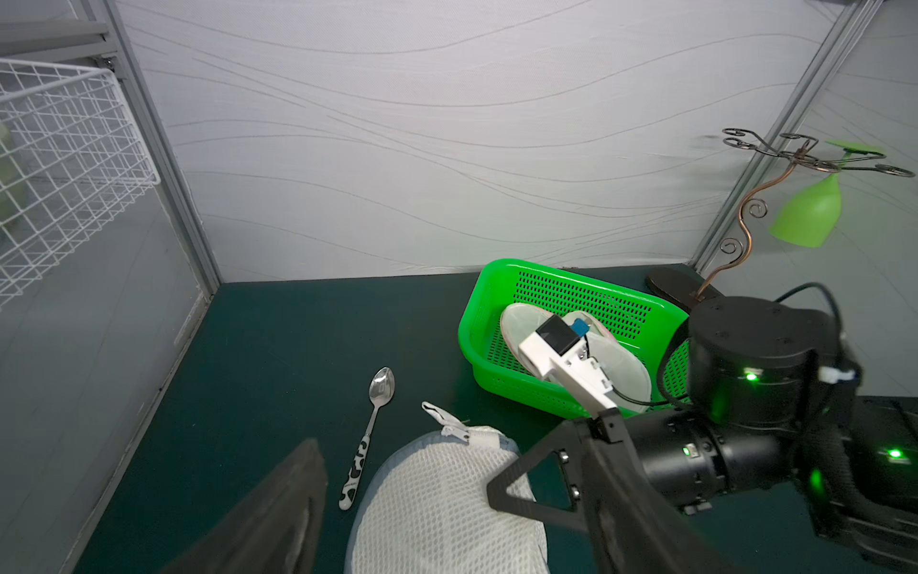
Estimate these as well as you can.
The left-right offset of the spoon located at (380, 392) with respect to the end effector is 4.2in to the left.
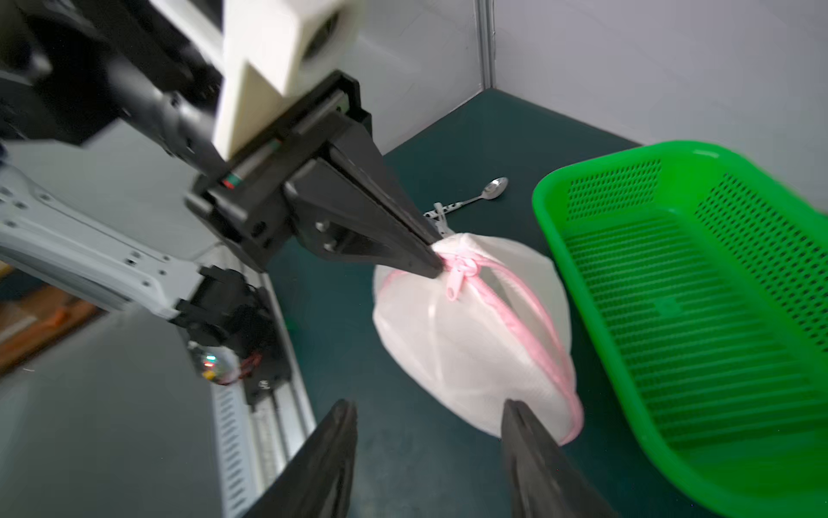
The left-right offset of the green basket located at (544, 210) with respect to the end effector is 6.2in to the right.
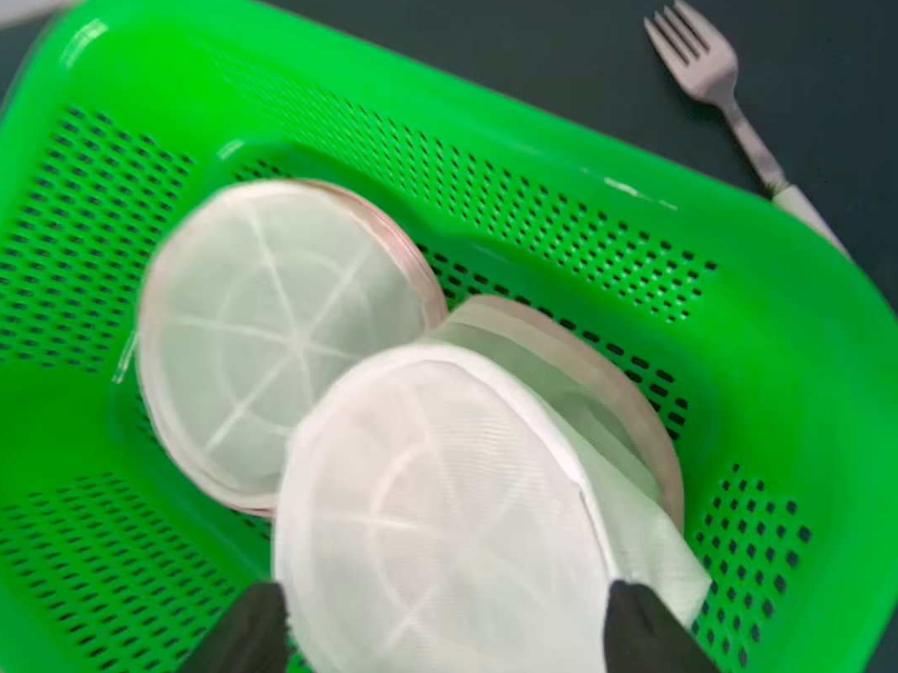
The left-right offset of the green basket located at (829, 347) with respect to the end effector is 4.4in to the right.
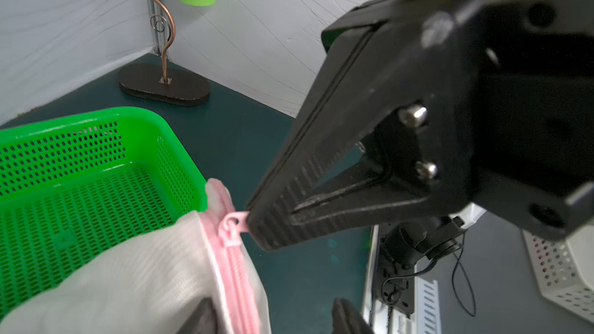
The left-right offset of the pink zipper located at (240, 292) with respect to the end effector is 0.5in to the left.
